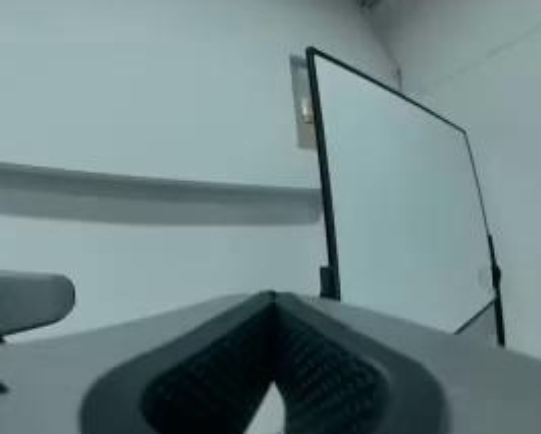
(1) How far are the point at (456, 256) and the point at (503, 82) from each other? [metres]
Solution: 1.09 m
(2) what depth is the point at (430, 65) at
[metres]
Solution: 1.73 m
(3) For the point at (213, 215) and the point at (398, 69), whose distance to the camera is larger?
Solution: the point at (398, 69)
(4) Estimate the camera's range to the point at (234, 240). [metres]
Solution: 1.36 m
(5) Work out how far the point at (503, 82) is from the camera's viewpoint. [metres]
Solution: 1.35 m
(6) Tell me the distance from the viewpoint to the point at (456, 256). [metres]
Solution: 1.11 m
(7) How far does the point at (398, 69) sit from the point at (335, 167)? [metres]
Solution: 1.75 m
